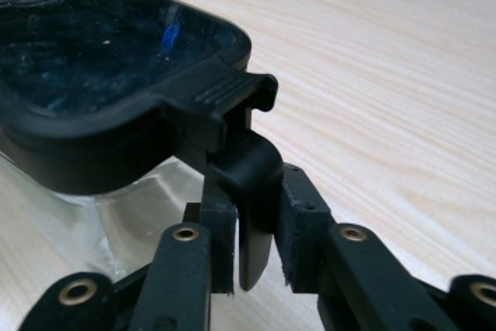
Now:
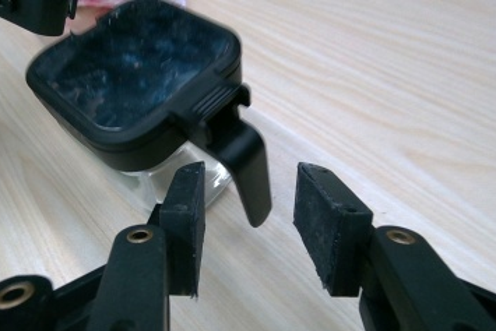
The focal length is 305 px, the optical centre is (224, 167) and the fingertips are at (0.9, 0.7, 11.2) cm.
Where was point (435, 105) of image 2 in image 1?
[427, 142]
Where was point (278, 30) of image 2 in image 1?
[257, 54]
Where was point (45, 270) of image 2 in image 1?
out of view
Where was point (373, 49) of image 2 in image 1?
[358, 81]
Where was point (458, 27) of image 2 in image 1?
[438, 67]
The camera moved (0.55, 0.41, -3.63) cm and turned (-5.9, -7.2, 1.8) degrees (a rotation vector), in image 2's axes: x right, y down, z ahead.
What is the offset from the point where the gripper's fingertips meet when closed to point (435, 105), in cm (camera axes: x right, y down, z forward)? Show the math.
Match in image 1: (427, 142)
Lens distortion: small
Corrected for the turn = (427, 142) rotated by (5.9, 7.2, -1.8) degrees = (490, 98)
Parallax in x = 490 − 435 = 55 px
Pixels from centre = 490 − 224 = 266 px
Depth = (focal length × move right − pixels from centre × move ahead) / parallax = (305 × 0.55 − 266 × (-3.63)) / 55 = (167.75 − (-965.58)) / 55 = 1133.33 / 55 = 20.6 cm
Right of the camera = (x − centre x) × depth / focal length = (435 − 224) × 20.6 / 305 = 14.3 cm
Down from the camera = (y − centre y) × depth / focal length = (105 − 167) × 20.6 / 305 = -4.2 cm
From the fingertips = (right, down, depth) − fingertips = (14.3, -4.2, 20.6) − (0.9, 0.7, 11.2) = (13.4, -4.9, 9.4) cm
Is that point where the fingertips would close? no
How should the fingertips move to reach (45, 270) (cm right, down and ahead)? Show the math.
Match in image 1: out of view, so can't triangulate
Depth ≈ 16.7 cm
Right of the camera = (x − centre x) × depth / focal length = (45 − 224) × 16.7 / 305 = -9.8 cm
Down from the camera = (y − centre y) × depth / focal length = (270 − 167) × 16.7 / 305 = 5.6 cm
From the fingertips = (right, down, depth) − fingertips = (-9.8, 5.6, 16.7) − (0.9, 0.7, 11.2) = (-10.7, 4.9, 5.5) cm
Is that point where the fingertips would close? no
